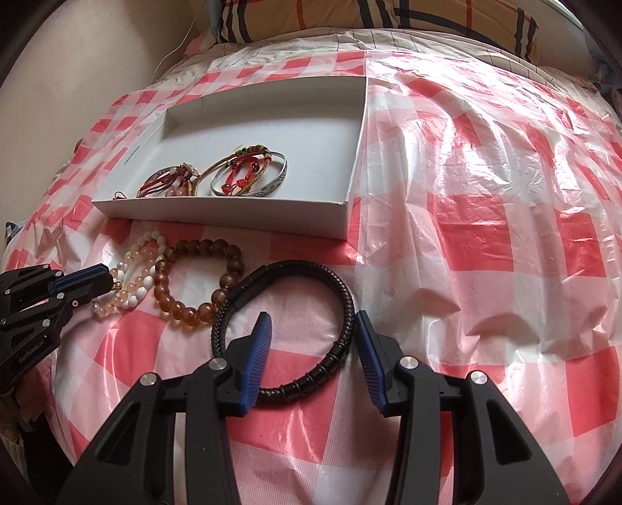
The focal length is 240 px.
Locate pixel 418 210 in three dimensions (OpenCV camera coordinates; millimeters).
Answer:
(62, -30, 129)

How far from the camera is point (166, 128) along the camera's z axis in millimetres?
270

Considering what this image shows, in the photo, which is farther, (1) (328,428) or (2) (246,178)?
(2) (246,178)

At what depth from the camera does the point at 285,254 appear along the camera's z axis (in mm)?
148

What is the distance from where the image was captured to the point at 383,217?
0.141 m

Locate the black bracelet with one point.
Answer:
(342, 295)

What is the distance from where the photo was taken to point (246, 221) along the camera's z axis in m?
0.152

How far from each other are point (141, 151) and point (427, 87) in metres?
0.381

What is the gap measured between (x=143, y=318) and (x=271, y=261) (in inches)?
4.06

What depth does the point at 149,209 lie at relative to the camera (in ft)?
0.546

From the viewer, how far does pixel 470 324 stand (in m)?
0.096

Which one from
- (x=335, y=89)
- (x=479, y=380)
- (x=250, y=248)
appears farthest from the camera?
(x=335, y=89)

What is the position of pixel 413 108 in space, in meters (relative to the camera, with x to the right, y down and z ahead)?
(0.101, -0.153, 0.188)

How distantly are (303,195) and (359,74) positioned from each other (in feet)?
0.902

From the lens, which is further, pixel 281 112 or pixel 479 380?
pixel 281 112

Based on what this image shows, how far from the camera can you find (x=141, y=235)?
0.599 feet

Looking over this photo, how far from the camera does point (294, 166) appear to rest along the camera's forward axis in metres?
0.184

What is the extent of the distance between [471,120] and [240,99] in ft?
0.849
